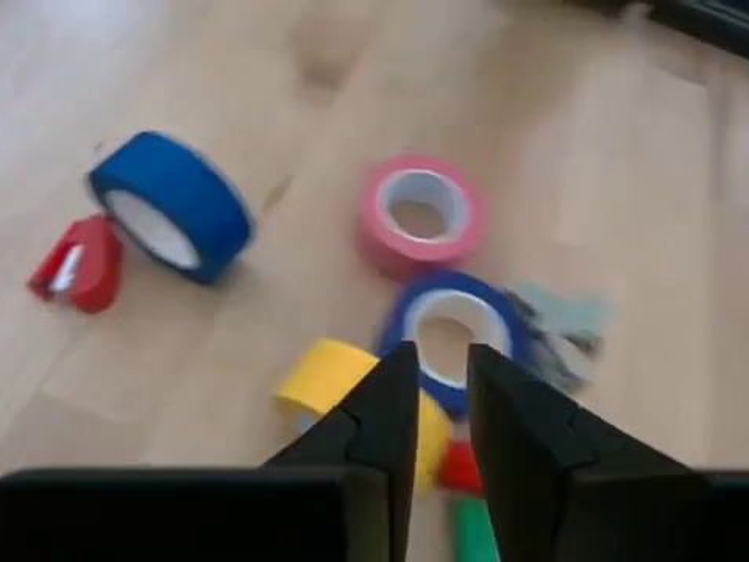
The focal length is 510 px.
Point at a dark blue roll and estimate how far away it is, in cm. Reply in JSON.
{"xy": [163, 194], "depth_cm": 17.6}
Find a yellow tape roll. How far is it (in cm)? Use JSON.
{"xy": [336, 364], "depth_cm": 16.4}
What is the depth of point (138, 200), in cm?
18.8
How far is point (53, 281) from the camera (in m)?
0.199
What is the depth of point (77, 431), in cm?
18.8
